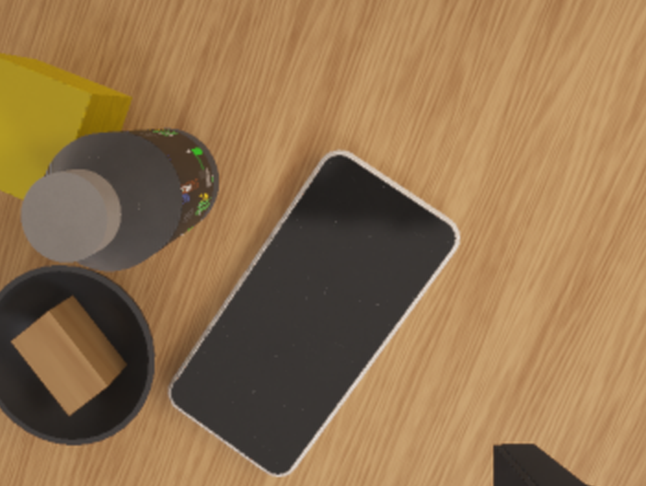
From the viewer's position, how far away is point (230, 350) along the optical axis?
1.129ft

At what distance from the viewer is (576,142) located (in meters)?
0.326

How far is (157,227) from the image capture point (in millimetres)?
246

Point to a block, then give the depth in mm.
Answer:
[70, 354], 320 mm

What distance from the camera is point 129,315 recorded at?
0.343 metres

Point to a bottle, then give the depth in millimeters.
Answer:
[120, 197], 228 millimeters

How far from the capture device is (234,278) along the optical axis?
346 mm

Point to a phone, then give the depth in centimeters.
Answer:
(311, 312), 33.8 centimeters

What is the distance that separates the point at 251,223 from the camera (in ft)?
1.115

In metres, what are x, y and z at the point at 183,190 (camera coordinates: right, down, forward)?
(-0.056, -0.021, 0.264)

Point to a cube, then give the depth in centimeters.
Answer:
(24, 120), 27.9 centimeters

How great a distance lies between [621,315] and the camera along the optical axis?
34.0cm

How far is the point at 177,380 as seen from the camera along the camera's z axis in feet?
1.143

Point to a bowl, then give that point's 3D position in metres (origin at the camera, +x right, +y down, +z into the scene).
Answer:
(26,387), at (-0.155, 0.075, 0.345)

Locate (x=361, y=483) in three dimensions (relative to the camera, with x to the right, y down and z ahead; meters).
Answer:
(0.018, 0.122, 0.363)
